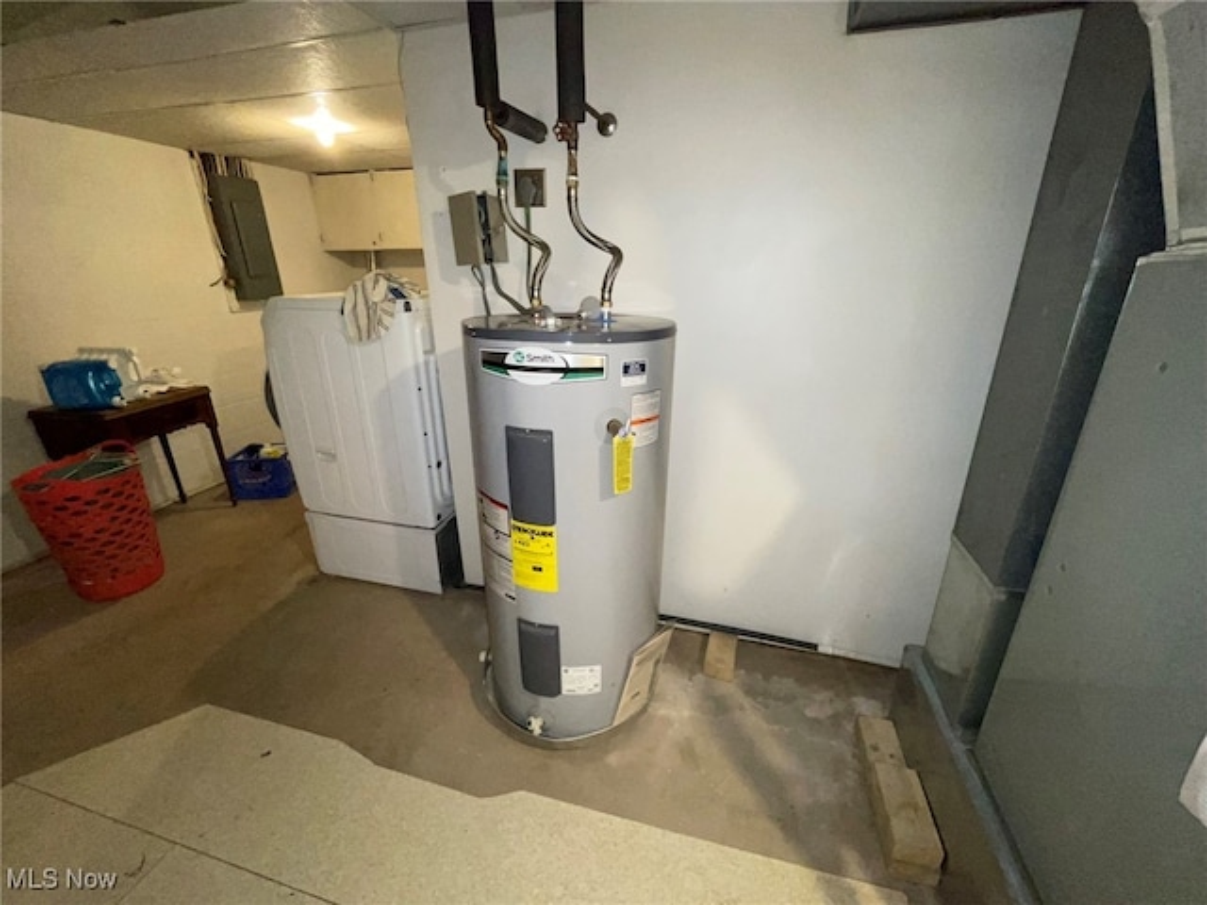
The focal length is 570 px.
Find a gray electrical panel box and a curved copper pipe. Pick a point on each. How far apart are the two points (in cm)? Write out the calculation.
Gray electrical panel box: at (478, 229), depth ≈ 178.5 cm
Curved copper pipe: at (578, 219), depth ≈ 153.0 cm
Gap across the image ≈ 33.3 cm
Depth gap = 178.5 − 153.0 = 25.5 cm
Straight-line distance = √(gap across the image² + depth gap²) = √(33.3² + 25.5²) = 41.9 cm
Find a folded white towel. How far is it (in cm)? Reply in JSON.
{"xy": [376, 304], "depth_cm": 196.9}
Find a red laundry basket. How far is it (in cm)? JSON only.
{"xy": [95, 521], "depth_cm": 219.3}
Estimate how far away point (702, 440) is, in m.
1.901
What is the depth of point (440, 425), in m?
2.207
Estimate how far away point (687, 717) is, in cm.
176.5
